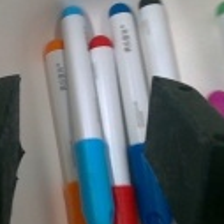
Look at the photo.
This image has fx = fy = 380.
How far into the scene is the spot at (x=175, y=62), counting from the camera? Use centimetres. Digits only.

23.1

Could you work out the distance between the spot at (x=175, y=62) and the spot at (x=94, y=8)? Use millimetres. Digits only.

61

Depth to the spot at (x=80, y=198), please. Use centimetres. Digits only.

20.4

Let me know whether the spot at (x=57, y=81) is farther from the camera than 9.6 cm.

Yes

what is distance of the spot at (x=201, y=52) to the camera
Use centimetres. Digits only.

23.6

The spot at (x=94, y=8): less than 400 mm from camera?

Yes

